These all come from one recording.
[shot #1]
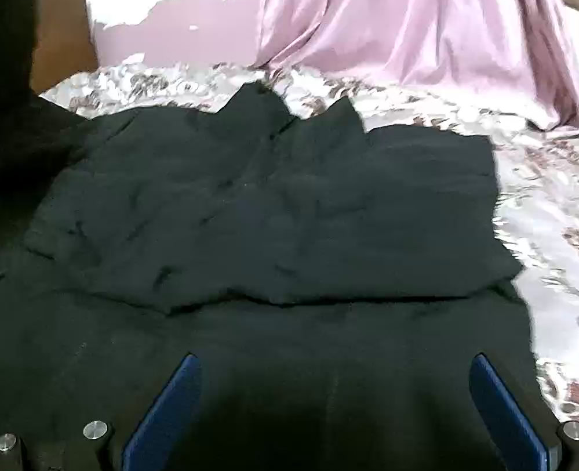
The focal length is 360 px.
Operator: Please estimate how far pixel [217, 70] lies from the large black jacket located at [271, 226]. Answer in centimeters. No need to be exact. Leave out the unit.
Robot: 87
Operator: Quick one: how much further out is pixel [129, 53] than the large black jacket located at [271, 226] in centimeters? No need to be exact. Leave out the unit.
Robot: 100
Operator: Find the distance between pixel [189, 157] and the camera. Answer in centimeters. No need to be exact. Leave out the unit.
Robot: 40
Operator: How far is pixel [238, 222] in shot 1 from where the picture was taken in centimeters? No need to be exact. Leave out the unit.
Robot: 29
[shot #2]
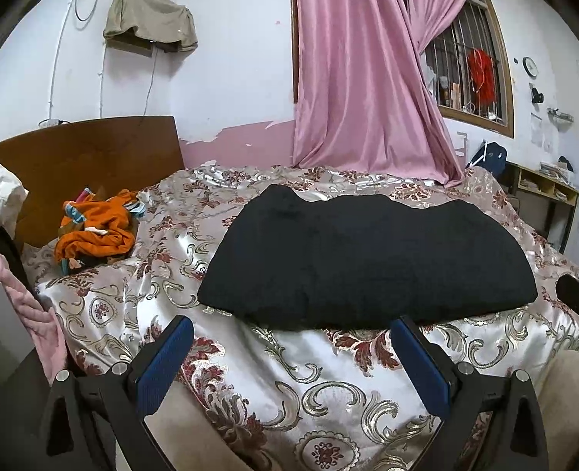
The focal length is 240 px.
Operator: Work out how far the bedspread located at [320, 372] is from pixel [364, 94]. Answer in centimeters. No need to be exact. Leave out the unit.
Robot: 148
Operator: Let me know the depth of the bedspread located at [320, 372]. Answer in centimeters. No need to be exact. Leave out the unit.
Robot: 24
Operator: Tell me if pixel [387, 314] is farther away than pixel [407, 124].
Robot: no
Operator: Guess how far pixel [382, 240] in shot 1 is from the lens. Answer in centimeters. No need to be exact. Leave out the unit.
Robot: 25
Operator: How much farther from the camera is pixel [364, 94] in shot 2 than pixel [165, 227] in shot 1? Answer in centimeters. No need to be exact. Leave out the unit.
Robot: 94
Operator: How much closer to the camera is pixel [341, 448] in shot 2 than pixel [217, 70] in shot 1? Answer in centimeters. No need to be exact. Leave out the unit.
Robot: 81
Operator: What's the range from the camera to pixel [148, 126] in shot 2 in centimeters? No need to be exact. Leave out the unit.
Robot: 112
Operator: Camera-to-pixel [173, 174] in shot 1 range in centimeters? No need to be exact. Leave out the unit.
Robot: 37
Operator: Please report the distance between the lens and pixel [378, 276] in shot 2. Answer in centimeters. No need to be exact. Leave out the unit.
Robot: 26
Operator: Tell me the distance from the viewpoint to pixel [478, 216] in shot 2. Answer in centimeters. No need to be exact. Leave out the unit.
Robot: 33
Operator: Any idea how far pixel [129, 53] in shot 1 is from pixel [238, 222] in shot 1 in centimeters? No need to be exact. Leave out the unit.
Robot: 142
